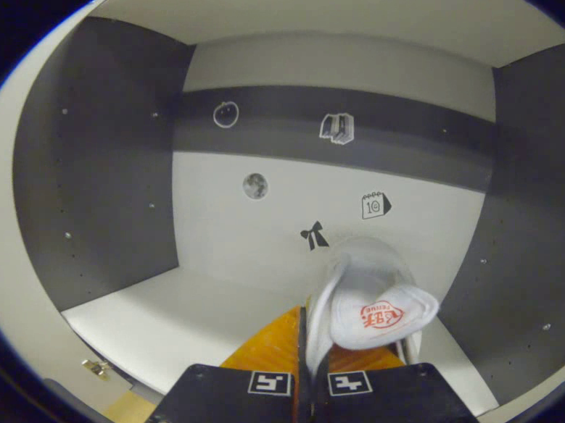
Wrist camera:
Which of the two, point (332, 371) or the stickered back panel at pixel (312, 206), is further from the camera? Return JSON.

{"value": "stickered back panel at pixel (312, 206)"}

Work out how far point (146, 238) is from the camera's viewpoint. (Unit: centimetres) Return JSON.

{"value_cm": 33}

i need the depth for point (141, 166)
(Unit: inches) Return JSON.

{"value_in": 12}

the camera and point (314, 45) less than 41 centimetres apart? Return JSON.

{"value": true}

